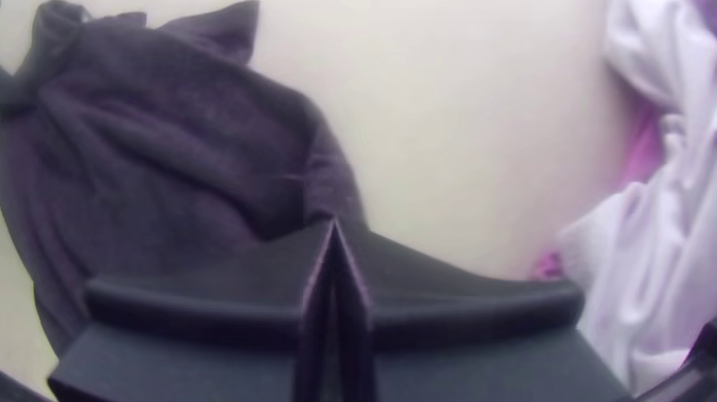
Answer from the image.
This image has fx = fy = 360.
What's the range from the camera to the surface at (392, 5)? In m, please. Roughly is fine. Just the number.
0.18
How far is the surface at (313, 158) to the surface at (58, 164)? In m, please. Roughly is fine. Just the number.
0.17
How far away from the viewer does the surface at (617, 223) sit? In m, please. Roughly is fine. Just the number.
0.10
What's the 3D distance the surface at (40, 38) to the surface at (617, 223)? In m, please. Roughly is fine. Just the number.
0.38
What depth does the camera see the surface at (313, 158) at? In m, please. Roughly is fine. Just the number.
0.16
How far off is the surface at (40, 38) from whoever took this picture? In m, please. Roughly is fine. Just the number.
0.18
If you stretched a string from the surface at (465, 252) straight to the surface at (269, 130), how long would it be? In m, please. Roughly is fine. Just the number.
0.11
